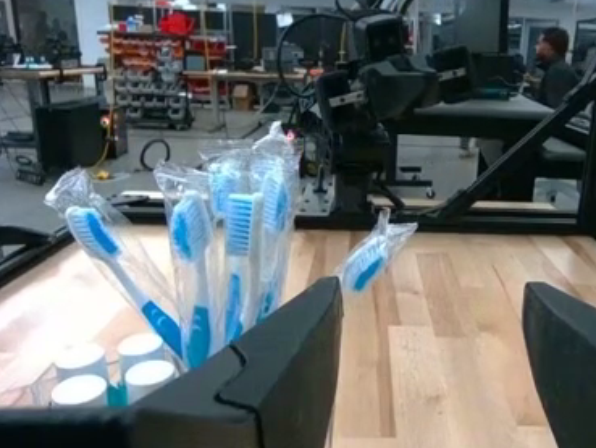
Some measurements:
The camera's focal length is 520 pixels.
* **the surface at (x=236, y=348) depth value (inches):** 3
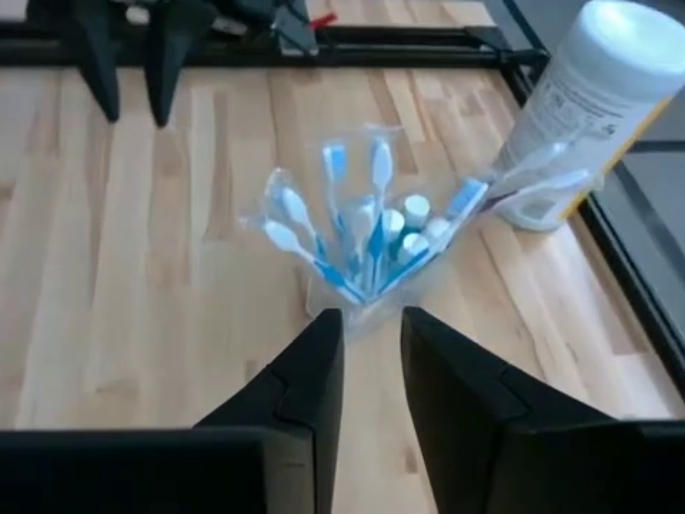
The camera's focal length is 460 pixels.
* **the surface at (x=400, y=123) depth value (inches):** 24
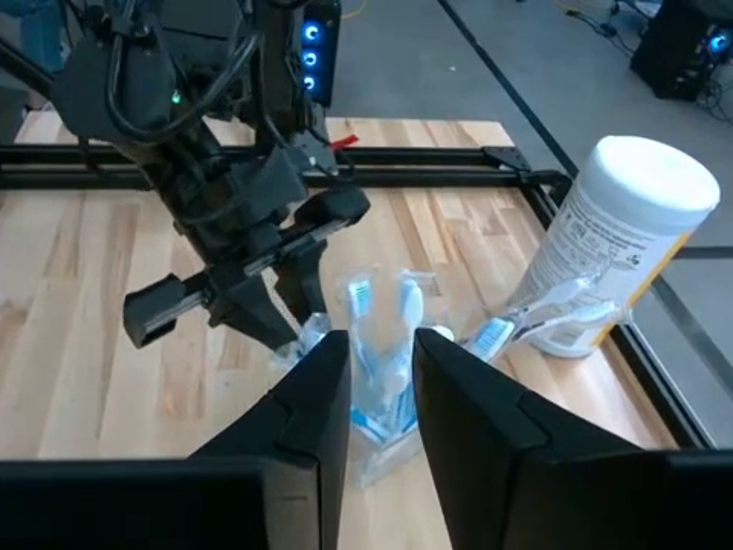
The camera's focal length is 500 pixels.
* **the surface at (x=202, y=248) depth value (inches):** 12
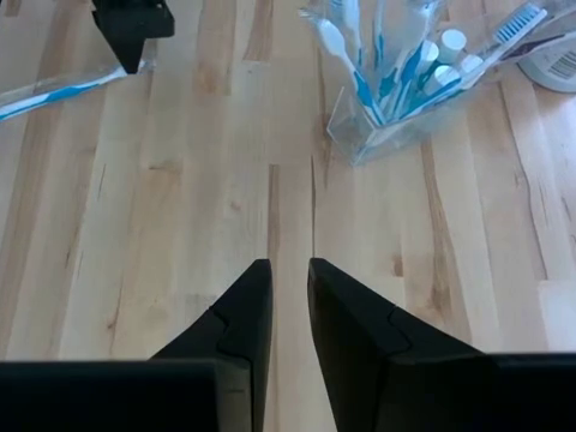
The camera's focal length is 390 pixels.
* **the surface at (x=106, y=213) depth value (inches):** 14
